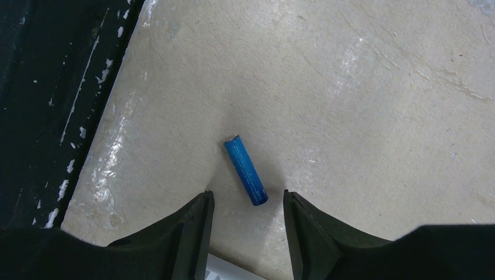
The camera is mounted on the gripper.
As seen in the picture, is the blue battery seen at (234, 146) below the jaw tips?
No.
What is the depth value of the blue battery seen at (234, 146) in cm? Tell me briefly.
Looking through the camera, the blue battery seen at (234, 146) is about 14.3cm away.
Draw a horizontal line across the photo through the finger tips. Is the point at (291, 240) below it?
Yes.
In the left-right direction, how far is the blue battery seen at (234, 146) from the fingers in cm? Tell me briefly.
Laterally, the blue battery seen at (234, 146) lies away from the gripper tips by 0.8cm left.
